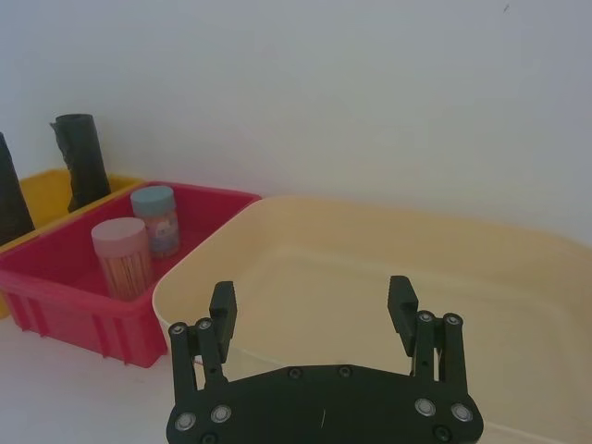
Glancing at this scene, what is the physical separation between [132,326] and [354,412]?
23.5cm

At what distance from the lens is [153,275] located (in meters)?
0.385

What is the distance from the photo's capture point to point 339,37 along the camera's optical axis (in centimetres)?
37.0

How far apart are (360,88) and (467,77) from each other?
104 mm

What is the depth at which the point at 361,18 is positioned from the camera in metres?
0.356

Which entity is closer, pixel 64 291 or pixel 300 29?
pixel 64 291

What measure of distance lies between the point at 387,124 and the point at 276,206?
0.159 meters

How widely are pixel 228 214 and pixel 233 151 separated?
0.083 metres

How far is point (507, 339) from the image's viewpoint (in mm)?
338

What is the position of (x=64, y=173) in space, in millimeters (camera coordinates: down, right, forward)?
(-77, -368, 567)

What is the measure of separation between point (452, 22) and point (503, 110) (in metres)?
0.095

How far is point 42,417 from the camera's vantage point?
27.1 cm

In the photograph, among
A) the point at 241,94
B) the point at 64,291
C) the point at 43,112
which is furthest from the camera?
the point at 43,112

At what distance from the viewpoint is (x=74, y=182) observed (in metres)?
0.467

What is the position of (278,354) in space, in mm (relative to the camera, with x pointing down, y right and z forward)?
(120, -17, 327)

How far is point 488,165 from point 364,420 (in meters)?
0.340

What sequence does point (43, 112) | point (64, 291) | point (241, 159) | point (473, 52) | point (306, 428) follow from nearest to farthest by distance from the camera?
point (306, 428) < point (64, 291) < point (473, 52) < point (241, 159) < point (43, 112)

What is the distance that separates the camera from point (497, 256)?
15.18 inches

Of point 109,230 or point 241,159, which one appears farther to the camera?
point 241,159

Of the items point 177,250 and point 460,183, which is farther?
point 177,250

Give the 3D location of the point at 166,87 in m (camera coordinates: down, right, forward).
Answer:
(-0.172, -0.168, 0.461)

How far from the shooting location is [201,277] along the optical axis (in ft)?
1.074

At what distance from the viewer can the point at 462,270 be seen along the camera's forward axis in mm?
403
